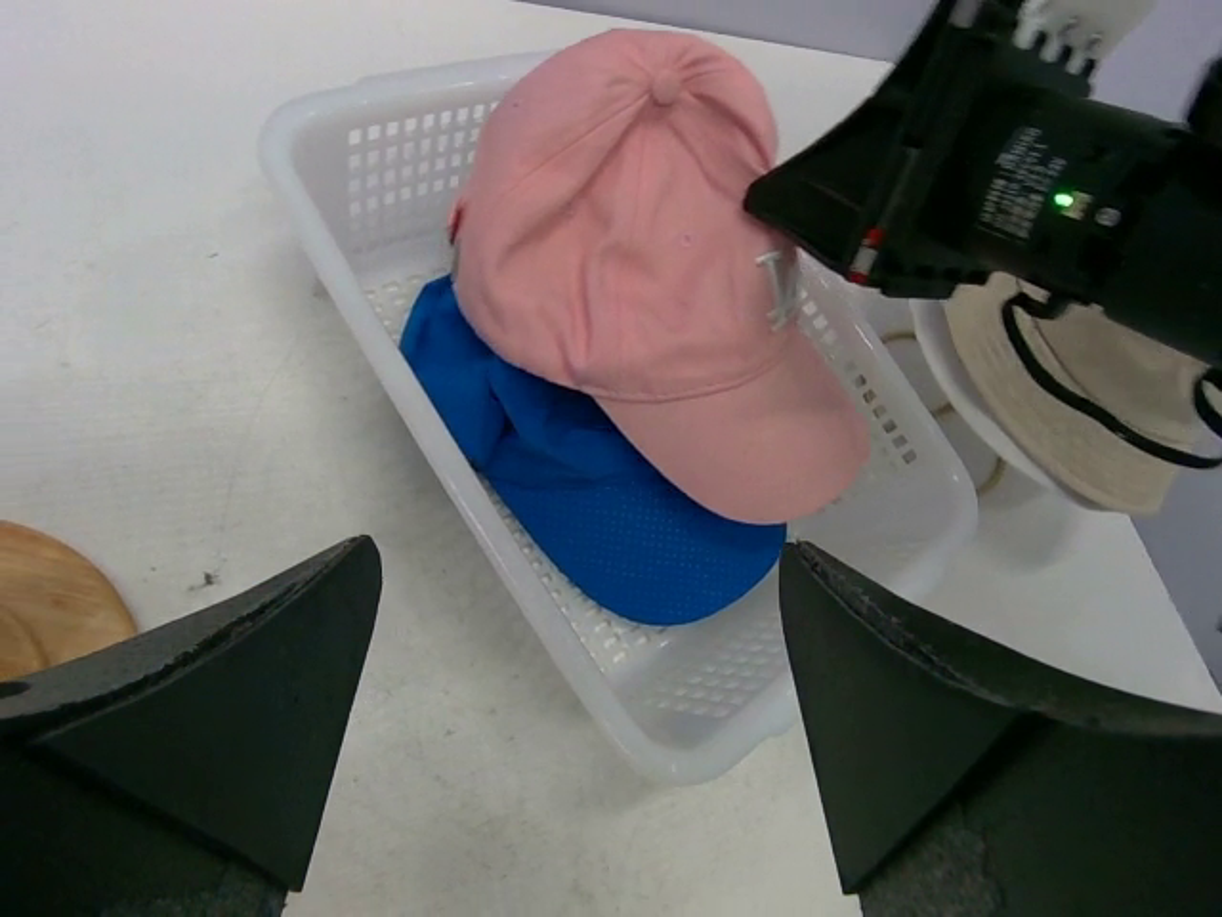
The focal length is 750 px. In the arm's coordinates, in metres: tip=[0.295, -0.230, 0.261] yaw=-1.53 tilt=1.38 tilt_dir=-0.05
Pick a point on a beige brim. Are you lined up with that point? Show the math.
Beige brim: at (1121, 478)
Spot straight below the gripper: (390, 722)
Error right in the image ≈ 0.339 m
Error up in the image ≈ 0.125 m
Image right, in the arm's axes = (cos(yaw), sin(yaw)) = (cos(-1.53), sin(-1.53)) = (0.041, -0.999)
Image up, in the arm's axes = (-sin(yaw), cos(yaw)) = (0.999, 0.041)
Move = error right · image right + error up · image up = 0.339 · (0.041, -0.999) + 0.125 · (0.999, 0.041) = (0.139, -0.334) m
Target = tip + move = (0.295, -0.230) + (0.139, -0.334) = (0.434, -0.564) m
Distance to move = √(0.139² + (-0.334)²) = 0.362 m
Lined up (within 0.02 m)? 0.362 ≥ 0.02, so no
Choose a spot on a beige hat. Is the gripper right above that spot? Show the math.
Beige hat: at (1135, 377)
Spot straight below the gripper: (390, 722)
Error right in the image ≈ 0.317 m
Error up in the image ≈ 0.162 m
Image right, in the arm's axes = (cos(yaw), sin(yaw)) = (cos(-1.53), sin(-1.53)) = (0.041, -0.999)
Image up, in the arm's axes = (-sin(yaw), cos(yaw)) = (0.999, 0.041)
Move = error right · image right + error up · image up = 0.317 · (0.041, -0.999) + 0.162 · (0.999, 0.041) = (0.175, -0.310) m
Target = tip + move = (0.295, -0.230) + (0.175, -0.310) = (0.470, -0.540) m
Distance to move = √(0.175² + (-0.310)²) = 0.356 m
Lined up (within 0.02 m)? 0.356 ≥ 0.02, so no
